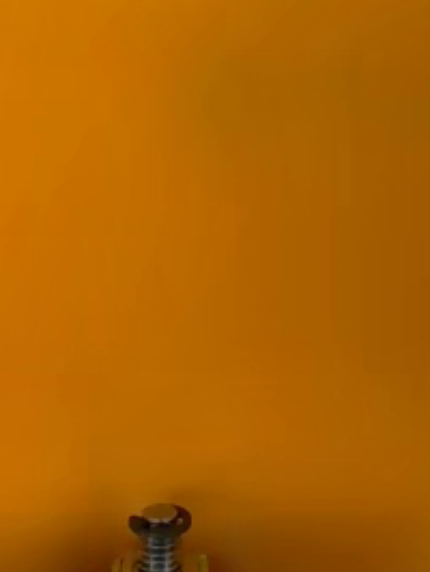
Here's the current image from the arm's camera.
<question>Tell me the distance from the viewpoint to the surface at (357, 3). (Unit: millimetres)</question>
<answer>85 millimetres</answer>
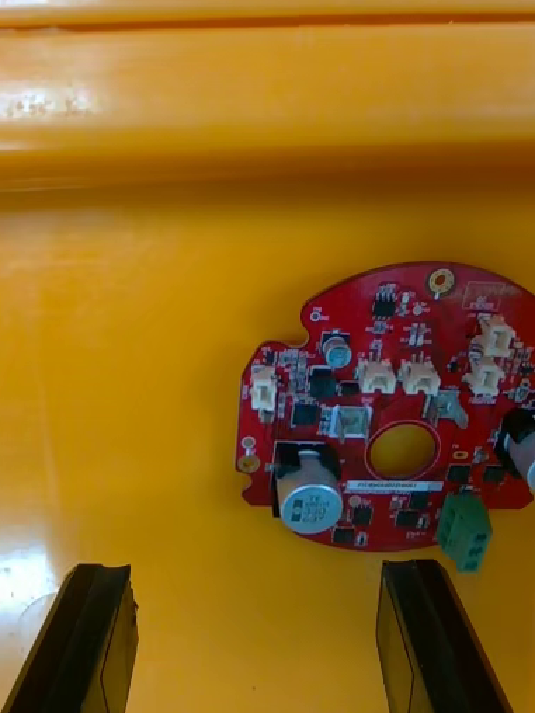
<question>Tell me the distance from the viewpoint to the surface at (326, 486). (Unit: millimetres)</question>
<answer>139 millimetres</answer>
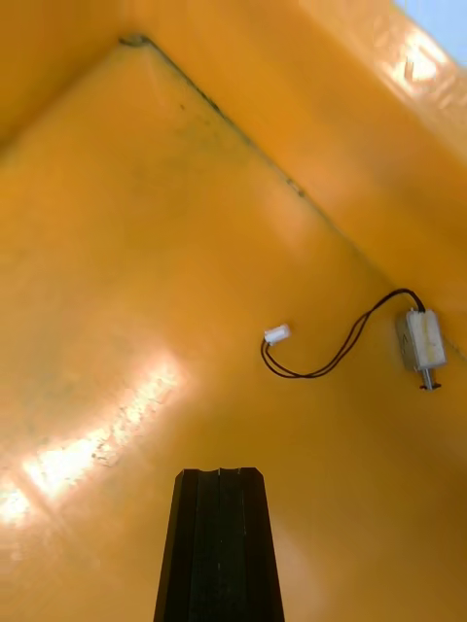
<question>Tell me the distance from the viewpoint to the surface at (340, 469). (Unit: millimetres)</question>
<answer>141 millimetres</answer>
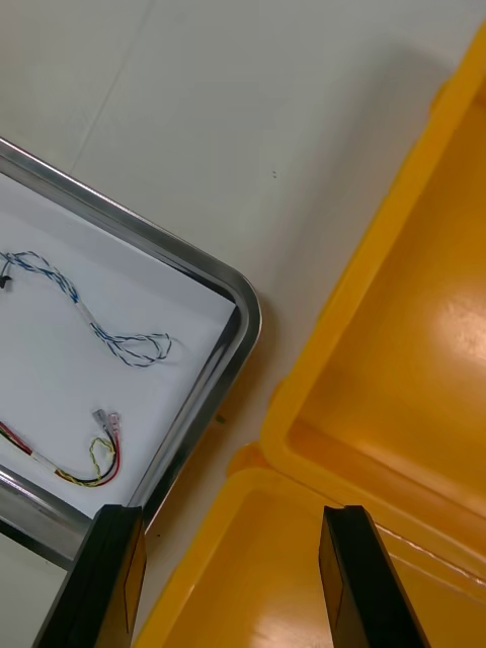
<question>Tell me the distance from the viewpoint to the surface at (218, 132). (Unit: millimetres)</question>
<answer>297 millimetres</answer>
